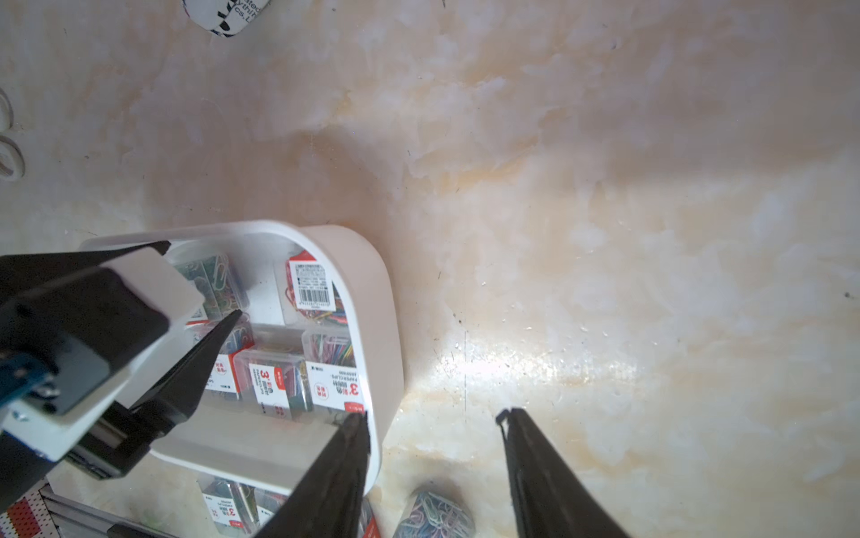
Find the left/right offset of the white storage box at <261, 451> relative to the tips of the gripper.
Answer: Left: 0.142m
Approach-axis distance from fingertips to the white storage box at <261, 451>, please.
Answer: 0.094m
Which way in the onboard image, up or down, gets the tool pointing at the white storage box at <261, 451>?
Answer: Down
